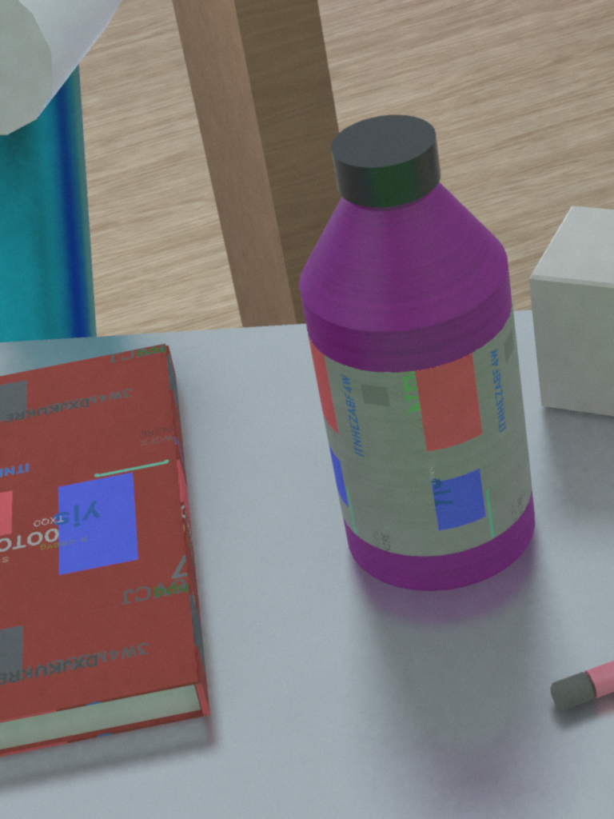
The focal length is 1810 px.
Prompt: I need to know which is nearer the camera, the spot at pixel x=216, y=762 or the spot at pixel x=531, y=380.
Response: spot at pixel x=216, y=762

Prompt: Can you tell me which is farther away, the spot at pixel x=119, y=468 or the bottle located at x=417, y=367?
Response: spot at pixel x=119, y=468

Prompt: For this photo, is the spot at pixel x=100, y=315 or the spot at pixel x=511, y=379 closer to the camera?
Response: spot at pixel x=511, y=379

Prompt: Estimate how far from the lens the spot at pixel x=363, y=661 is. (in inches) No need to be exact.
Response: 22

Prompt: i need the depth for the spot at pixel x=86, y=81
(in inches) No need to be exact.
Response: 132

